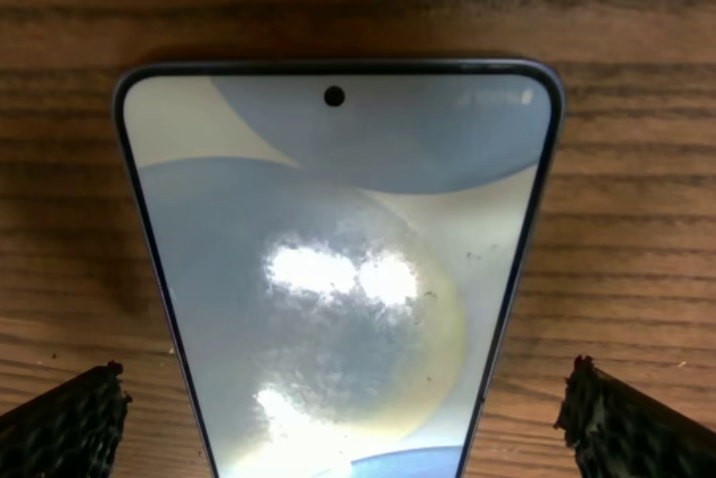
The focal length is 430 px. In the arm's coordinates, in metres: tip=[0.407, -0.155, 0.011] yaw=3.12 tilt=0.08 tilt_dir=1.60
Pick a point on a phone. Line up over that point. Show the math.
Phone: pixel (337, 178)
Where the gripper would land: (327, 362)
Offset right in the picture ≈ 0.001 m
Offset up in the picture ≈ 0.047 m
Picture right, in the arm's axes = (cos(yaw), sin(yaw)) = (cos(3.12), sin(3.12)) = (-1.000, 0.022)
Picture up, in the arm's axes = (-sin(yaw), cos(yaw)) = (-0.022, -1.000)
Move = offset right × picture right + offset up × picture up = 0.001 × (-1.000, 0.022) + 0.047 × (-0.022, -1.000) = (-0.002, -0.047) m
New position = tip + move = (0.407, -0.155) + (-0.002, -0.047) = (0.405, -0.202) m
Length of the move = √((-0.002)² + (-0.047)²) = 0.047 m
Lined up before moving (within 0.02 m)? 0.047 ≥ 0.02, so no
